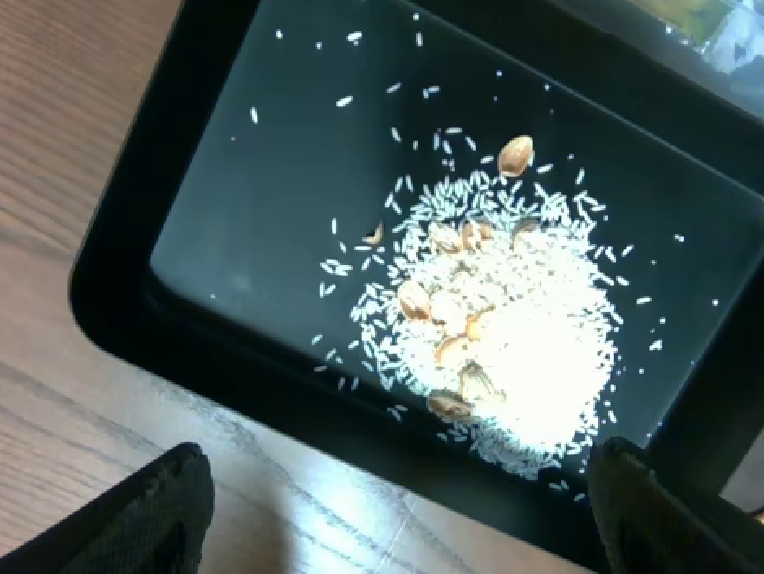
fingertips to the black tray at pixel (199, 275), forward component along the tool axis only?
Approx. 5.7in.
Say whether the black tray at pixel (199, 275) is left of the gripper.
Yes.
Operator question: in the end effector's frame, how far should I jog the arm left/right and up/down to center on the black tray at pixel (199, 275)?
3.5in to the left, 1.2in down.
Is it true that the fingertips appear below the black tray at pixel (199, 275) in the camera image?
Yes.
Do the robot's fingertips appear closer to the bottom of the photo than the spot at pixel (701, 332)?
Yes.
